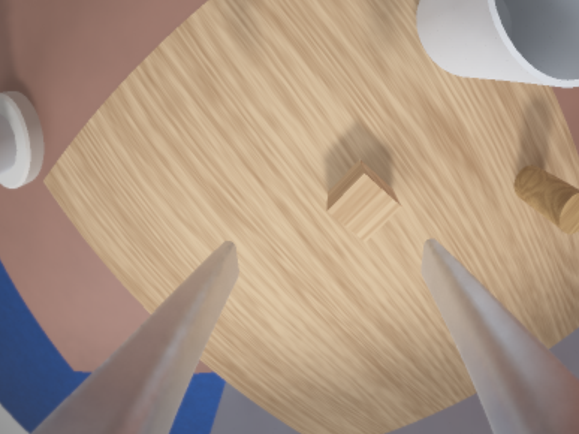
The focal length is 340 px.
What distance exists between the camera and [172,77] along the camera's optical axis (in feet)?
0.701

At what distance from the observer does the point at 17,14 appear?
0.203m

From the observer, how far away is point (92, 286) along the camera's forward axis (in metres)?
0.308

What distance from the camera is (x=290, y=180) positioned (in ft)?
0.770

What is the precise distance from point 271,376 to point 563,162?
329mm

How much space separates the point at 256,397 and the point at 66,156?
11.97 inches

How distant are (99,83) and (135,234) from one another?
126 millimetres

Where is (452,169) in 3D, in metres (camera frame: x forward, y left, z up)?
(0.218, -0.114, 0.031)

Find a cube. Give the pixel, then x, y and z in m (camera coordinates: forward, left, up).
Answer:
(362, 201), at (0.201, -0.044, 0.009)

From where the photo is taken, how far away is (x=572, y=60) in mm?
107

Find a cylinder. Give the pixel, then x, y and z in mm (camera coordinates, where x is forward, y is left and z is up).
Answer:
[554,198], at (167, -164, 5)

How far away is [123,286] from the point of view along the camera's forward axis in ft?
0.983

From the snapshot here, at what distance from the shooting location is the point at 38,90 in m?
0.230

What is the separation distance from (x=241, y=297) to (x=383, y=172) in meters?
0.154

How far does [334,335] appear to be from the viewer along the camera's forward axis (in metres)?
0.291

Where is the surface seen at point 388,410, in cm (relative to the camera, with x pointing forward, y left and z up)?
(33.6, -10.5, -22.5)
